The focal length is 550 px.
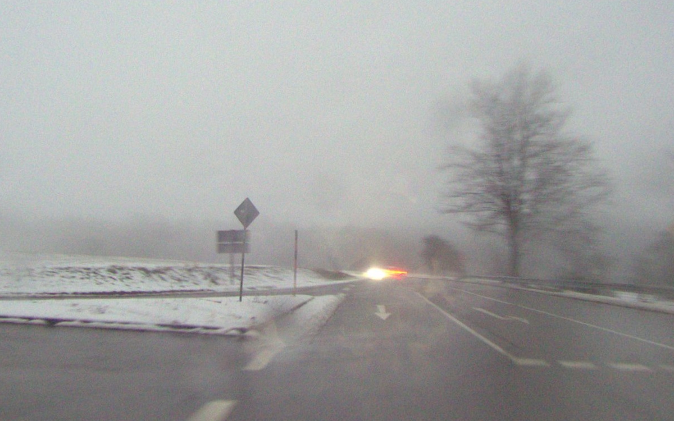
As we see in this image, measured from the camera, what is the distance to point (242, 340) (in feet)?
32.5

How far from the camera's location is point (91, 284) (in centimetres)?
2275

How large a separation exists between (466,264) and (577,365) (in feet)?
176

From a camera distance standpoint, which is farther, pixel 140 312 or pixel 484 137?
pixel 484 137

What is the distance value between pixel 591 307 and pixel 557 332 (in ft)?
50.0

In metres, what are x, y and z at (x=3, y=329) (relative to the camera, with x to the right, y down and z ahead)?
(-6.26, 2.13, 9.63)

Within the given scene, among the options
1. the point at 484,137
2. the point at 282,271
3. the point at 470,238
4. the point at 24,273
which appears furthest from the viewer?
the point at 470,238

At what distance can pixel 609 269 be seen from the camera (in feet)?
82.2

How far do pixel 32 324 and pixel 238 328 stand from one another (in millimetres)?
4095

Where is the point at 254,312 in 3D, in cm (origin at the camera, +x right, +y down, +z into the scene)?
(-179, 211, 1168)

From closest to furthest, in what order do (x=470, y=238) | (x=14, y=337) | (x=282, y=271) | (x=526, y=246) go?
(x=14, y=337)
(x=526, y=246)
(x=282, y=271)
(x=470, y=238)

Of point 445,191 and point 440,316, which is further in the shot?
point 445,191

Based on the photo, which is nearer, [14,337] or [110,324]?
[14,337]

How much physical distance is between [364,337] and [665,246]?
45.2ft

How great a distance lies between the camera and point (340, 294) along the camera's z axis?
2127 cm

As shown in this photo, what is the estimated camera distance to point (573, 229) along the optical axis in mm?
40159

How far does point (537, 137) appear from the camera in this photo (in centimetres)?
4151

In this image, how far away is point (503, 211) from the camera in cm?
4404

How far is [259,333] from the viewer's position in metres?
9.63

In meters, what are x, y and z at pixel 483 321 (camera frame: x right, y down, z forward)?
(3.34, 2.48, 13.15)

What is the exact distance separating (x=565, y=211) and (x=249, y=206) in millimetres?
33925

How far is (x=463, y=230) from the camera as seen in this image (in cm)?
6102

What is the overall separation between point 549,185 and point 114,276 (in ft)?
90.8
